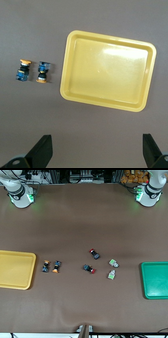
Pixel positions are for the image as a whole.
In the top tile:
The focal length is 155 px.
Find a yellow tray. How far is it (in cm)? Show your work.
Location: (106, 72)
Edge pixels: (63, 63), (151, 79)
Size in pixels = sqrt((151 - 63)^2 + (79 - 63)^2) = 89 px
Actual size ≈ 32.9 cm
Distance from the camera = focal length * actual size / size in pixels = 155 * 32.9 / 89 = 57.3 cm
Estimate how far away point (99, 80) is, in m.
0.607
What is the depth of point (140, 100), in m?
0.599
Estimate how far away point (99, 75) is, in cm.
60.5
